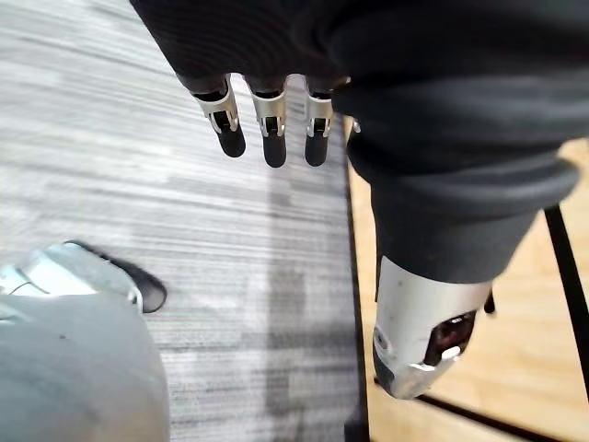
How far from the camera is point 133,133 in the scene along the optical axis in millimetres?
597

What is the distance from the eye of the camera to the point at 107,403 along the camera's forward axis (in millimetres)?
156

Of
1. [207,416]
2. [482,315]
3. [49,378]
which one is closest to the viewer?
[49,378]

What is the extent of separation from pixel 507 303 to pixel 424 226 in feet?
1.147

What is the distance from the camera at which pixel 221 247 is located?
1.916ft

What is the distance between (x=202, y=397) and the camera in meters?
0.505

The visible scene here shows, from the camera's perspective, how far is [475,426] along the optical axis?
13.41 inches

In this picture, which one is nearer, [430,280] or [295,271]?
[430,280]

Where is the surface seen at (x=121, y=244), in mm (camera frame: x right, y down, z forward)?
(-341, 30, 523)

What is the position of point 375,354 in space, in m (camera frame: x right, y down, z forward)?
(0.029, 0.049, 0.108)

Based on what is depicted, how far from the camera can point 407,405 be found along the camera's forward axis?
463 mm

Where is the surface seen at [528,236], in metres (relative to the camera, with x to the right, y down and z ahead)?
(0.259, 0.009, 0.319)

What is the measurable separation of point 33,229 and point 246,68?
602 millimetres

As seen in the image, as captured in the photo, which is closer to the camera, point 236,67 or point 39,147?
point 236,67

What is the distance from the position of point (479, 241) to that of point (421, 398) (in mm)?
475

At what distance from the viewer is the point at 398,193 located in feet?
0.213

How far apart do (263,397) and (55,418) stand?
48.2cm

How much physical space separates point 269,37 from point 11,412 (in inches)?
6.54

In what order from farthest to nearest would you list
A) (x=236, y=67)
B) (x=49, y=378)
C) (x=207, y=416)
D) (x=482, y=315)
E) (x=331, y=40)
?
(x=207, y=416)
(x=482, y=315)
(x=49, y=378)
(x=236, y=67)
(x=331, y=40)

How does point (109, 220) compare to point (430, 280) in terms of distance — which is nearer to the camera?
point (430, 280)

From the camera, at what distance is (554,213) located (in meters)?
0.299

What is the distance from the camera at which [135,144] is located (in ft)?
1.934

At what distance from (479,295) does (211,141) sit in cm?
67.0
